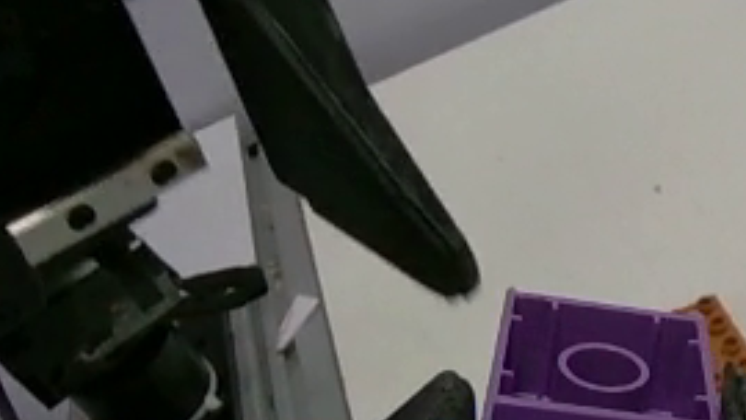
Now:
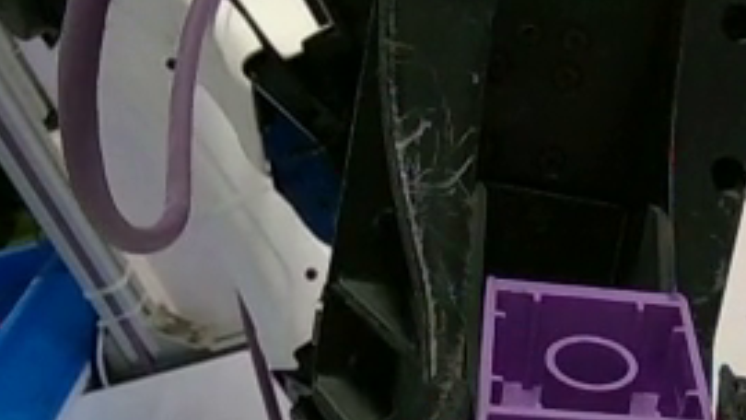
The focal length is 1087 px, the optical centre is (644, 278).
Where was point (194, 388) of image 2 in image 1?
out of view
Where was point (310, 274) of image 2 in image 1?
out of view
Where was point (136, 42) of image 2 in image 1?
out of view
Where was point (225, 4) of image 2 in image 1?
out of view
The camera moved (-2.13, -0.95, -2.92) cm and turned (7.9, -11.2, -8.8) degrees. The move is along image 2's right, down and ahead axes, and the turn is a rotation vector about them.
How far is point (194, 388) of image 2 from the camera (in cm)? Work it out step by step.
In image 1: out of view, so can't triangulate
Depth ~ 84.6 cm
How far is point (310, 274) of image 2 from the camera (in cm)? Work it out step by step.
In image 1: out of view, so can't triangulate
Depth ~ 54.3 cm
